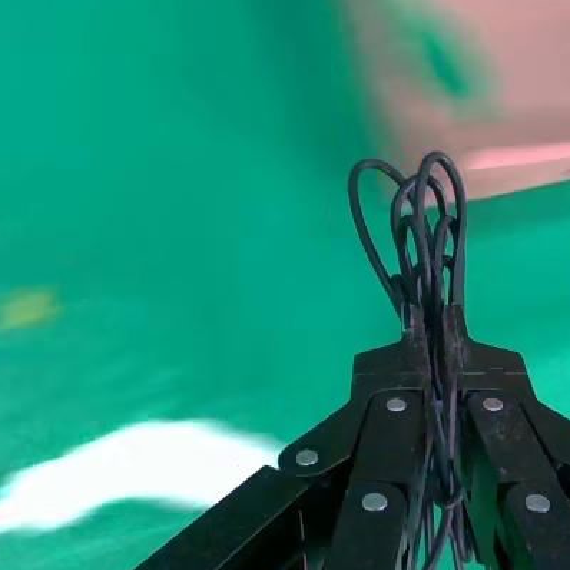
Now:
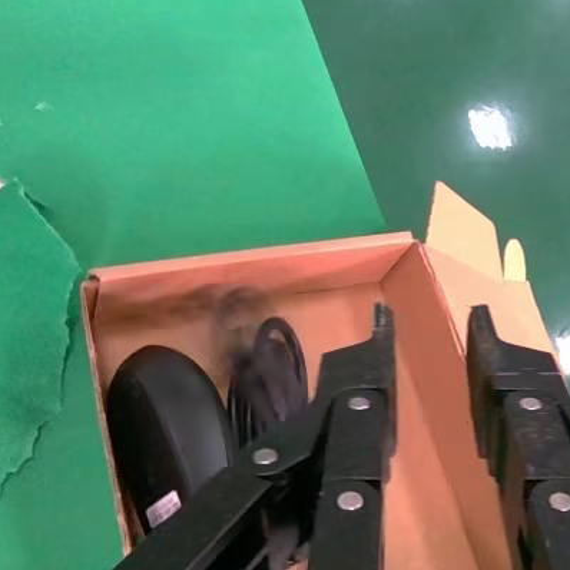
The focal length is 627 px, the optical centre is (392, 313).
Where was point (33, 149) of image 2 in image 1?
out of view
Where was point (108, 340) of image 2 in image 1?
out of view
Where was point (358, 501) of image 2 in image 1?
on the gripper
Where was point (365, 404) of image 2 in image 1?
on the gripper
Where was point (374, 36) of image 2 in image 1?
out of view
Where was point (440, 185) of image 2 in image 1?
out of view
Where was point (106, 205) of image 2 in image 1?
out of view
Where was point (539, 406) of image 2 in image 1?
on the gripper
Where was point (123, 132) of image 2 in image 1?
out of view
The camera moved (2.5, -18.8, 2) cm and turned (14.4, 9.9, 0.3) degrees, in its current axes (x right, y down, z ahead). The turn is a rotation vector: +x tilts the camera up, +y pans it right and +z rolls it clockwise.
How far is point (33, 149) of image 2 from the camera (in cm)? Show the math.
Match in image 1: out of view, so can't triangulate
Depth ~ 33.4 cm
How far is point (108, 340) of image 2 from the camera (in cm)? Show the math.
Match in image 1: out of view, so can't triangulate
Depth ~ 30.6 cm
